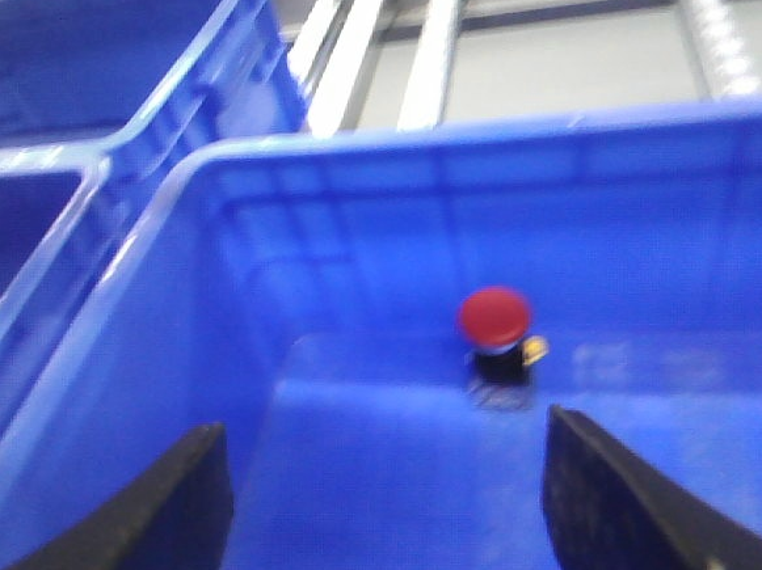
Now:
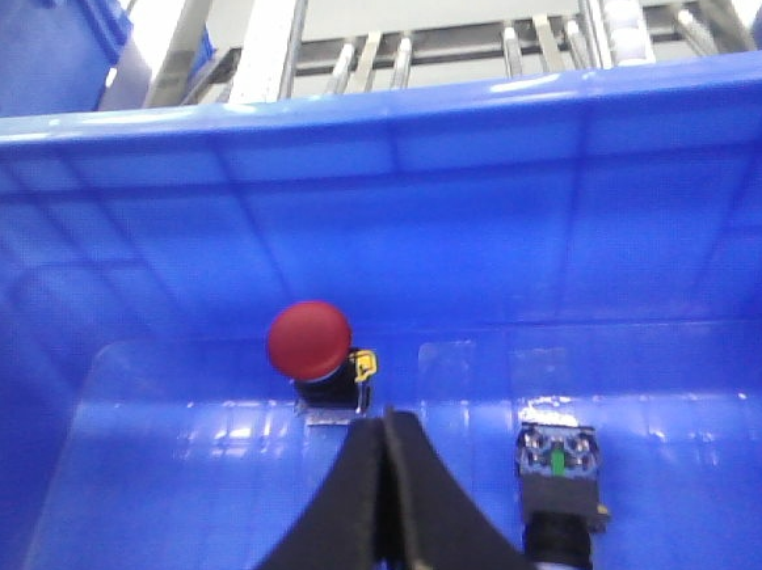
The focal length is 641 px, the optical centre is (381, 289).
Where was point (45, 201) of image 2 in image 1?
[293, 202]
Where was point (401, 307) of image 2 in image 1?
[561, 308]
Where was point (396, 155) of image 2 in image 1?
[580, 164]
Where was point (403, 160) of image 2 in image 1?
[586, 169]
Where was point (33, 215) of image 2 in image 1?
[280, 214]
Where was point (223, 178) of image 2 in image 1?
[437, 184]
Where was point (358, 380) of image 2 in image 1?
[525, 364]
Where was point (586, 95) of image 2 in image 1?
[748, 113]
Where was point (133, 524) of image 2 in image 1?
[327, 476]
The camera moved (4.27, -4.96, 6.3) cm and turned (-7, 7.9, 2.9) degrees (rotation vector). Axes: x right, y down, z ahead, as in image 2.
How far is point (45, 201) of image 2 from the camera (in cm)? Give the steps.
In image 1: (293, 202)
Lens distortion: small
Corrected for the turn = (293, 202) rotated by (7, -7.9, -2.9) degrees = (191, 124)
Parallax in x = 191 − 45 = 146 px
Pixels from centre = 191 − 381 = -190 px
Depth = (focal length × move right − pixels from centre × move ahead) ÷ parallax = (641 × 4.27 − (-190) × 6.3) ÷ 146 = (2737.07 − (-1197)) ÷ 146 = 3934.07 ÷ 146 = 26.9 cm
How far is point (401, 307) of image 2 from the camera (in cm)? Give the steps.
In image 1: (561, 308)
Lens distortion: small
Corrected for the turn = (561, 308) rotated by (7, -7.9, -2.9) degrees = (468, 223)
Parallax in y = 223 − 307 = -84 px
Pixels from centre = 223 − 289 = -66 px
Depth = (focal length × move down − pixels from centre × move ahead) ÷ parallax = (641 × (-4.96) − (-66) × 6.3) ÷ (-84) = (-3179.36 − (-415.8)) ÷ (-84) = -2763.56 ÷ (-84) = 32.9 cm
